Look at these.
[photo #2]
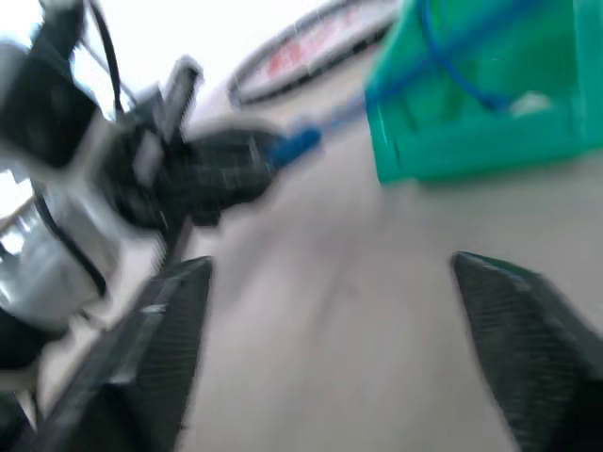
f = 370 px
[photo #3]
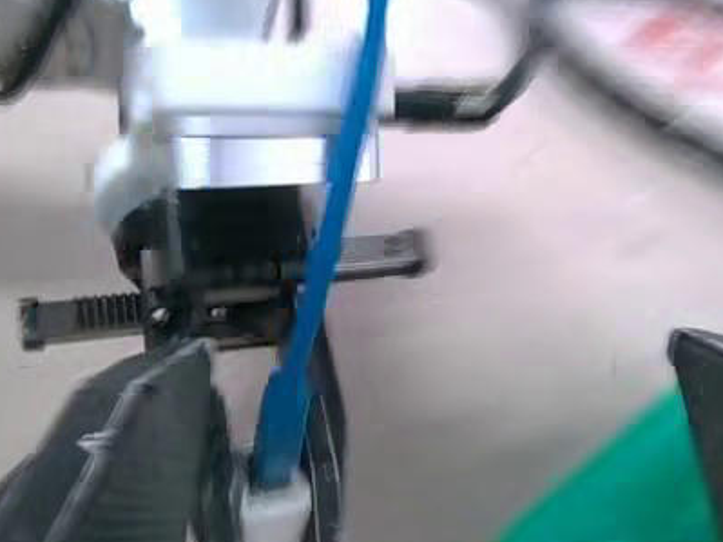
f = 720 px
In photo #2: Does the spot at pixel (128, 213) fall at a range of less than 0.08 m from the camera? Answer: No
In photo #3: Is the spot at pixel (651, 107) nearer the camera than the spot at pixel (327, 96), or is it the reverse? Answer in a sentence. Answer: From the camera's viewpoint, the closer of the spot at pixel (651, 107) and the spot at pixel (327, 96) is the spot at pixel (327, 96).
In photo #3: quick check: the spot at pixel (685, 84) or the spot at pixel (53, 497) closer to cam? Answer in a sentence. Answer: Of the spot at pixel (685, 84) and the spot at pixel (53, 497), the one in front from the camera's view is the spot at pixel (53, 497).
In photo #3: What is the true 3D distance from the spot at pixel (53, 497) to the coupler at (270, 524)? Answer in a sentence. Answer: The segment joining the spot at pixel (53, 497) and the coupler at (270, 524) has a length of 0.093 m.
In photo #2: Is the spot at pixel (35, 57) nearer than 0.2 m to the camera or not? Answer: Yes
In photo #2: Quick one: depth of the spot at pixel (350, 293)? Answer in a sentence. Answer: Along the camera's viewing axis, the spot at pixel (350, 293) is 0.216 m out.
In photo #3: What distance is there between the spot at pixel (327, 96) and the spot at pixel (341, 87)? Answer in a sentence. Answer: A string stretched from the spot at pixel (327, 96) to the spot at pixel (341, 87) would measure 0.004 m.
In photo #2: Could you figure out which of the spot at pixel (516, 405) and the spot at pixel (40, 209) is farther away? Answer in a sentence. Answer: From the camera's viewpoint, the farther of the spot at pixel (516, 405) and the spot at pixel (40, 209) is the spot at pixel (40, 209).
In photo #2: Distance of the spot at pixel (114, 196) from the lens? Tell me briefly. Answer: The spot at pixel (114, 196) sits 0.177 m from the camera.
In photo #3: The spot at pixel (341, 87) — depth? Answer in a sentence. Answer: The distance between the lens and the spot at pixel (341, 87) is 0.146 m.
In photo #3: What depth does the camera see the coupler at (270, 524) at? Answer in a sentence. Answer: Measured from the camera, the coupler at (270, 524) is 0.150 m away.
